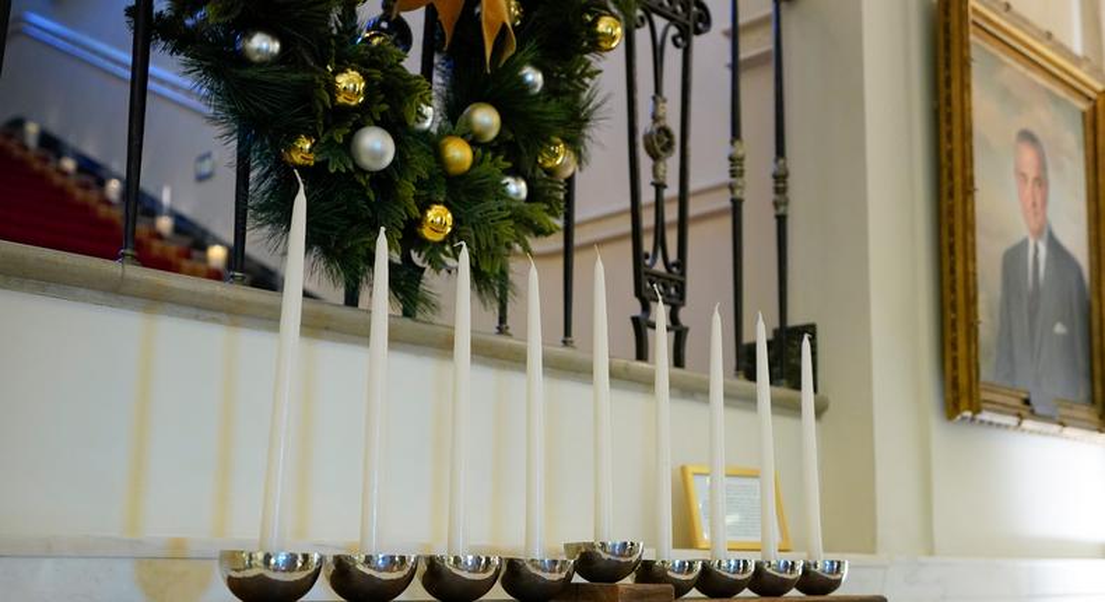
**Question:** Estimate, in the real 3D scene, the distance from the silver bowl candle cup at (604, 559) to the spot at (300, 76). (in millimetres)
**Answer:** 690 mm

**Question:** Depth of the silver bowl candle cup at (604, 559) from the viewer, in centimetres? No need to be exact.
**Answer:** 193 cm

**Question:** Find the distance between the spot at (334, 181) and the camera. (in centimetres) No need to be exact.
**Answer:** 225 cm

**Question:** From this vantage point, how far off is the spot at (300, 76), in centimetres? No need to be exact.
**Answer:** 219 cm

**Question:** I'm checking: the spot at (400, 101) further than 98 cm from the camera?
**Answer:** Yes

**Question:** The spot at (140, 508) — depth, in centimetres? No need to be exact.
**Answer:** 207 cm

